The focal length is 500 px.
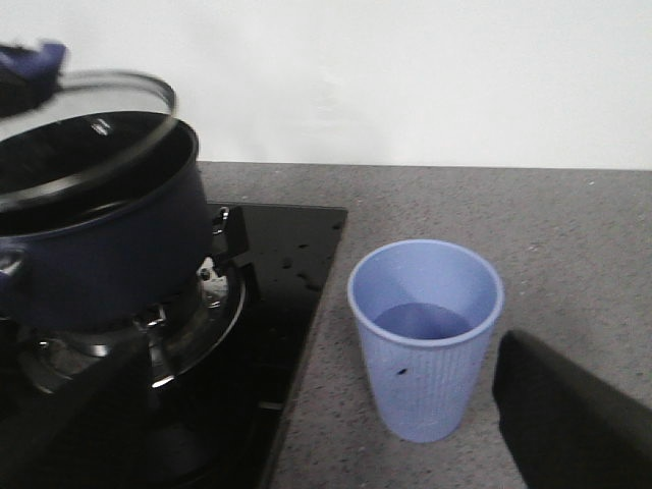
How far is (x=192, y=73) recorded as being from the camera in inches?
22.92

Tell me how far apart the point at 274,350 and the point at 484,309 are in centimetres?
16.9

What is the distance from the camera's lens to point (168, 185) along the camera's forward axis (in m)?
0.311

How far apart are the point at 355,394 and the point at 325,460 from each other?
0.167 ft

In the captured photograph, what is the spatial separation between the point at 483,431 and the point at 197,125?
1.574ft

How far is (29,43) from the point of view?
59.9 centimetres

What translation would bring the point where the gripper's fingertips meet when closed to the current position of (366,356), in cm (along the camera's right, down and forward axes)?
(2.0, 3.8, 16.6)

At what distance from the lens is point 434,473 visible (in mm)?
300

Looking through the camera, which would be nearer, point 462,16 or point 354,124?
point 462,16

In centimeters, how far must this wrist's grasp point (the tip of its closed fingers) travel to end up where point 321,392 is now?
24.9

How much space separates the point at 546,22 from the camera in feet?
1.601

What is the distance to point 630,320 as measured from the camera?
14.94 inches

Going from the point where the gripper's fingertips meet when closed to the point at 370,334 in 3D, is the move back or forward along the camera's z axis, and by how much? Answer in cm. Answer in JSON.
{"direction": "forward", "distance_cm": 14.1}

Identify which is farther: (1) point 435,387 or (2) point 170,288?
(2) point 170,288

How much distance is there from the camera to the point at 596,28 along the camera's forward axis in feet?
1.587

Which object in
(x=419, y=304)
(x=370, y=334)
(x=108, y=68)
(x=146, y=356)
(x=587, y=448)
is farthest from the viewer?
(x=108, y=68)

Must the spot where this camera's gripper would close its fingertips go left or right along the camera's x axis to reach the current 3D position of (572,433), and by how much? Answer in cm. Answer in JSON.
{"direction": "right", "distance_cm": 4.0}

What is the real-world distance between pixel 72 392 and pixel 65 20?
2.006 ft

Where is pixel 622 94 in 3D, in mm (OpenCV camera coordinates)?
(301, -144, 517)

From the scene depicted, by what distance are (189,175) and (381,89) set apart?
0.292 metres

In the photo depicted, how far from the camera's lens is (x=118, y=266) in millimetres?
303

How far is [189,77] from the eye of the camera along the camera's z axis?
58.5 centimetres

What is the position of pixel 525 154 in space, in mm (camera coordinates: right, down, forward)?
(223, -91, 573)

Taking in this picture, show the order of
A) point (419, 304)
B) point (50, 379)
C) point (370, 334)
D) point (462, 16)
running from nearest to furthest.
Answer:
point (370, 334), point (419, 304), point (50, 379), point (462, 16)

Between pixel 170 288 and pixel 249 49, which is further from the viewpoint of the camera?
pixel 249 49

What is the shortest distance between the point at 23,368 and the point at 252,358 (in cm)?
17.1

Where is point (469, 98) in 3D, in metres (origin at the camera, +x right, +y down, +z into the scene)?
(0.151, -0.147, 0.545)
